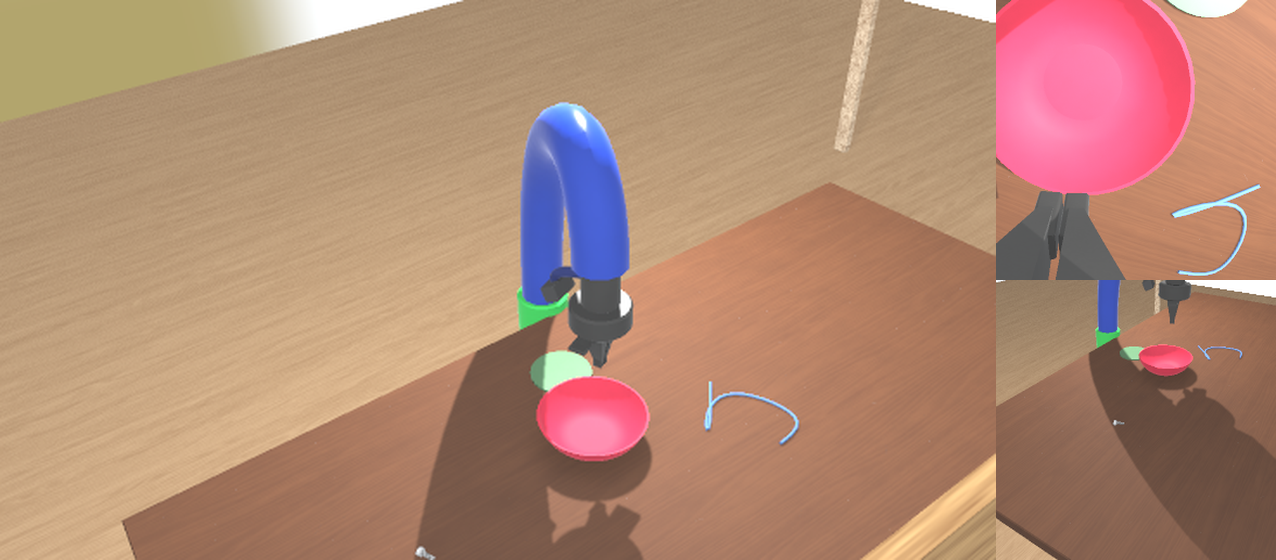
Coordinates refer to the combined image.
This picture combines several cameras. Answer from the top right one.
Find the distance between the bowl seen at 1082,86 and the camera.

22.3 cm

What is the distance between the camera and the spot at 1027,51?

19.9 cm

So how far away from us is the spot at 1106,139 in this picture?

23.8 cm

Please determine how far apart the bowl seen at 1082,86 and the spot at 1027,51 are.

5.2 cm

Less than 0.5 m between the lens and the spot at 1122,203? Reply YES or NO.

YES

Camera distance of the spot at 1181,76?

19.7 cm

